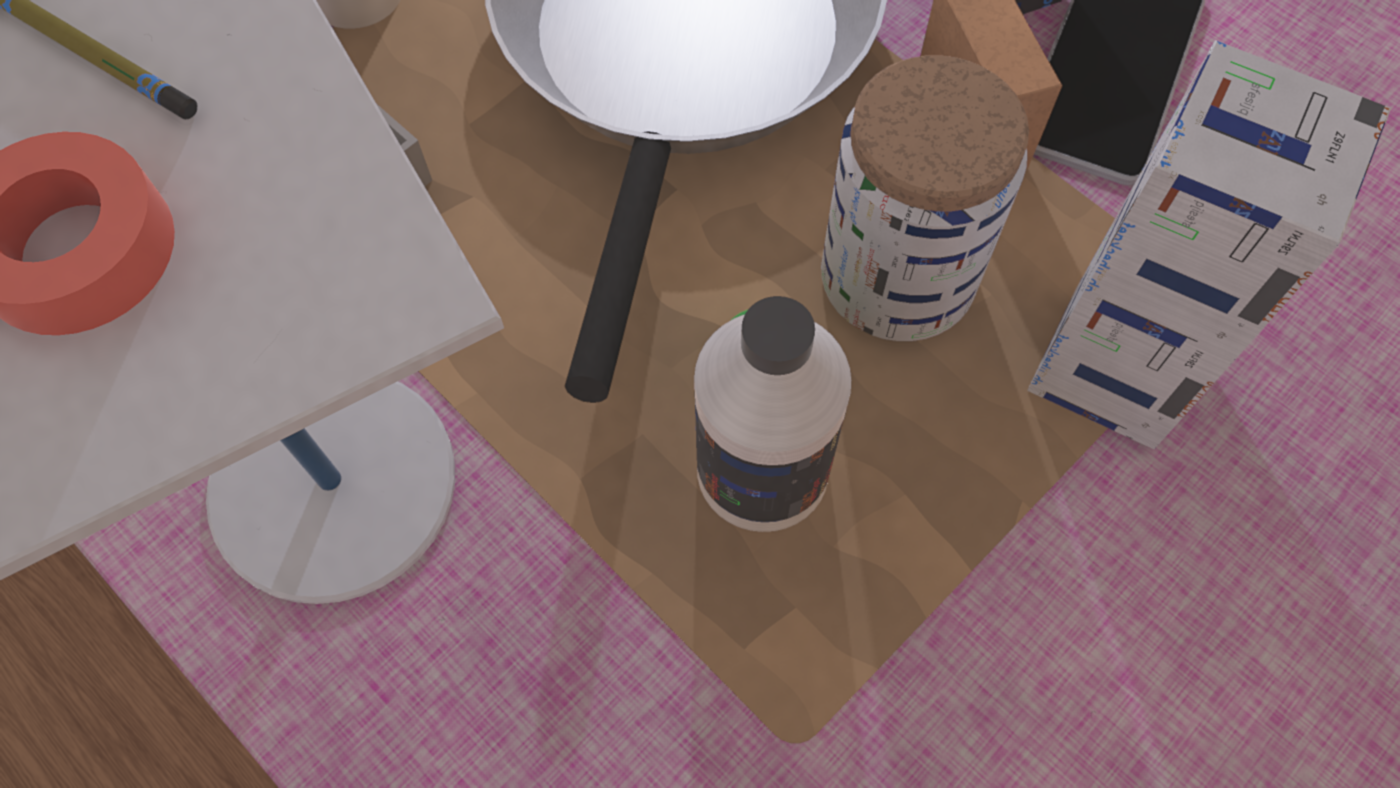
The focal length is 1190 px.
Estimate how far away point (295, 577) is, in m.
0.597
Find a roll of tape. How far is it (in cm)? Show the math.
Location: (108, 253)
Edges: (87, 134), (87, 330)
Size in the image = 330 - 134 = 196 px
Real size ≈ 6.0 cm
Distance = focal length · real size / size in the image = 1190 · 6.0 / 196 = 36.4 cm
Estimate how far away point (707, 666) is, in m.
0.585
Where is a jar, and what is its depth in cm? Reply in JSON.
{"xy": [921, 195], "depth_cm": 53.2}
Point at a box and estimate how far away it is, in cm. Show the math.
Location: (1210, 241)
Edges: (1124, 202), (1292, 295)
Size in the image = √((1292 - 1124)² + (295 - 202)²) = 192 px
Real size ≈ 7.5 cm
Distance = focal length · real size / size in the image = 1190 · 7.5 / 192 = 46.5 cm
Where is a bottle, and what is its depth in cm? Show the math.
Location: (769, 414)
Edges: (695, 415), (845, 412)
Size in the image = √((845 - 695)² + (415 - 412)²) = 150 px
Real size ≈ 6.5 cm
Distance = focal length · real size / size in the image = 1190 · 6.5 / 150 = 51.6 cm
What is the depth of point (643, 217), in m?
0.629
